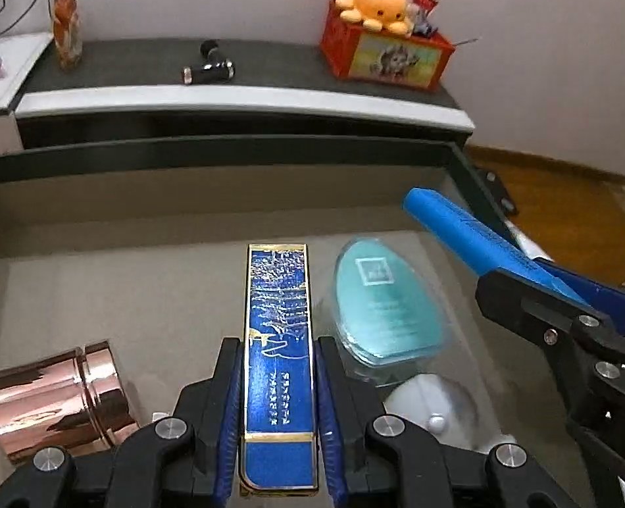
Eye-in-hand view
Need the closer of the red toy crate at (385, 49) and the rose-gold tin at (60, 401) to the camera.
rose-gold tin
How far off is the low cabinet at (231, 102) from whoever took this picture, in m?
0.844
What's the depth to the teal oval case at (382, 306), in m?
0.180
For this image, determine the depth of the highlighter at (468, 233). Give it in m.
0.147
